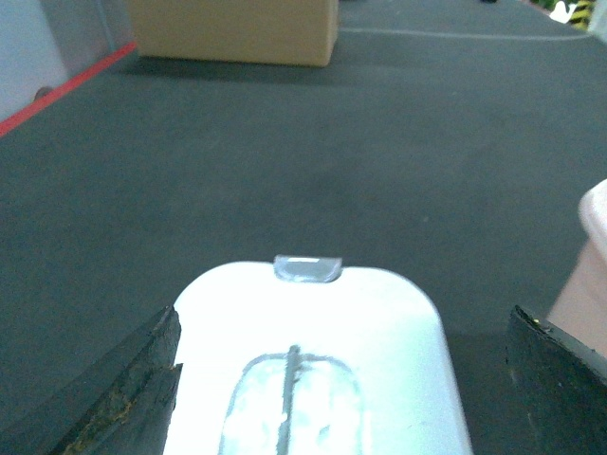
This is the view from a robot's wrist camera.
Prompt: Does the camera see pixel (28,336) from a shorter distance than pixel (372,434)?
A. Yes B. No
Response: B.

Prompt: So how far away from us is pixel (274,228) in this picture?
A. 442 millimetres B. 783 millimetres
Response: A.

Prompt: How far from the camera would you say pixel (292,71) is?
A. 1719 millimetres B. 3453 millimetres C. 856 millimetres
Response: C.

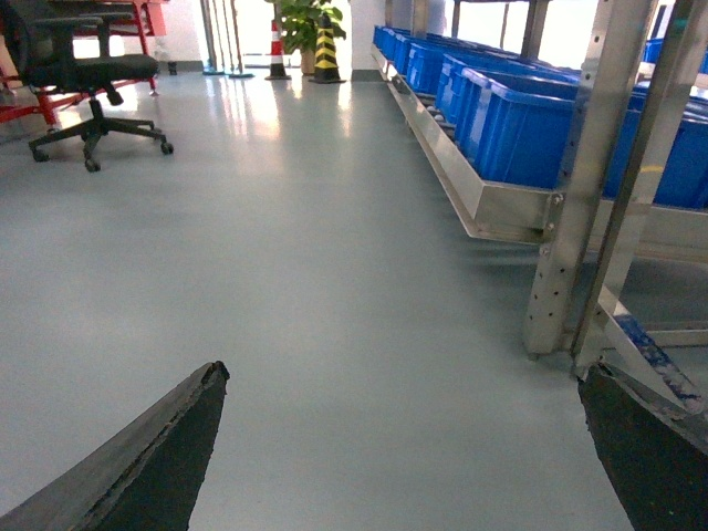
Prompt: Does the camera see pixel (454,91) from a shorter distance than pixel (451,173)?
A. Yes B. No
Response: B.

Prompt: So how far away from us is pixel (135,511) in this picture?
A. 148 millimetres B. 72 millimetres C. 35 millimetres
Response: B.

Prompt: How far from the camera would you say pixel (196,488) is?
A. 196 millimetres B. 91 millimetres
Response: B.

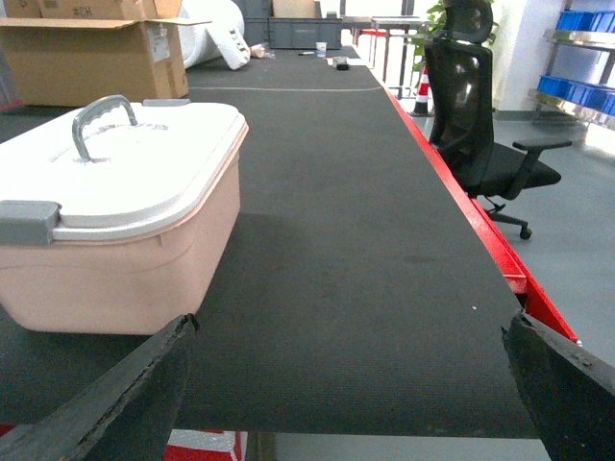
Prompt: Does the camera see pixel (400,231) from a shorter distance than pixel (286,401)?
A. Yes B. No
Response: B.

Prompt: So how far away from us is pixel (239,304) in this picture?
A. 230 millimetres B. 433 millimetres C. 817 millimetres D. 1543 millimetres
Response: B.

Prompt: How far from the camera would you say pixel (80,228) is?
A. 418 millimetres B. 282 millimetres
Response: B.

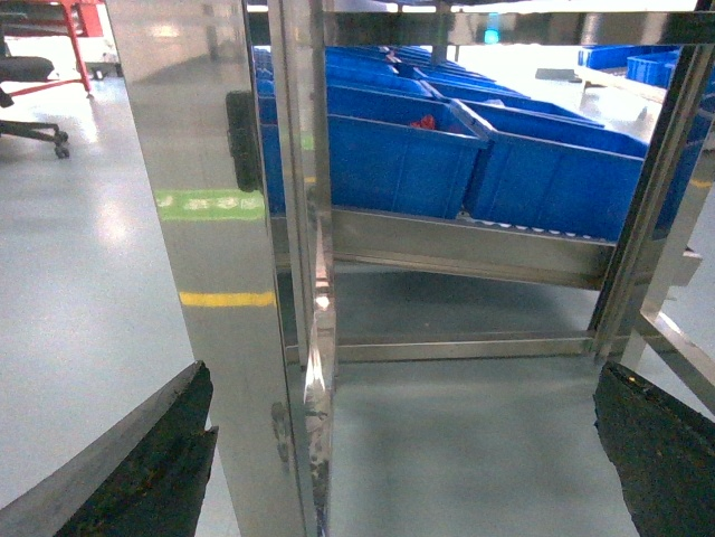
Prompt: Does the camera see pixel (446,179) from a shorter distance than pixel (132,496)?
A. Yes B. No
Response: B.

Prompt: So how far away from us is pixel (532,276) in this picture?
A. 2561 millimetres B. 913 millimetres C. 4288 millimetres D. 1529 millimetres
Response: B.

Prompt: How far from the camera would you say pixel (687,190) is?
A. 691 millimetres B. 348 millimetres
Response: A.

